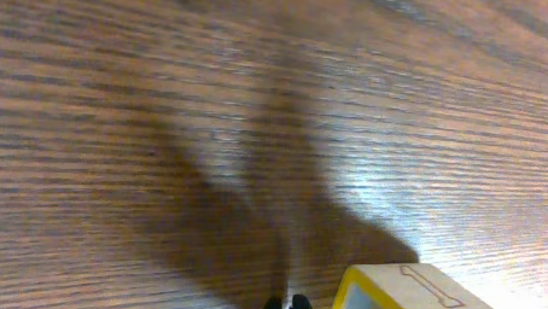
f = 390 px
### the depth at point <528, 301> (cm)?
about 15.8 centimeters

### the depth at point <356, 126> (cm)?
about 9.0 centimeters

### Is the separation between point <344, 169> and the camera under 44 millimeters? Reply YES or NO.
NO

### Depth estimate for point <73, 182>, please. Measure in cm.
about 6.8 centimeters

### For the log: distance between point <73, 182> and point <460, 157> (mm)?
about 97 millimeters

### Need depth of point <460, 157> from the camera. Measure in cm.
about 11.0 centimeters

